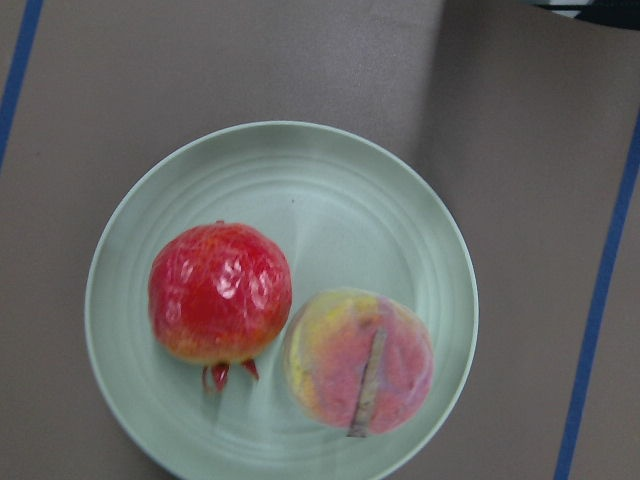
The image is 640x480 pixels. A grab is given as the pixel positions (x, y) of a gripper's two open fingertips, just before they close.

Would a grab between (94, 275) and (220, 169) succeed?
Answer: No

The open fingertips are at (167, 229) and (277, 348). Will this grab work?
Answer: Yes

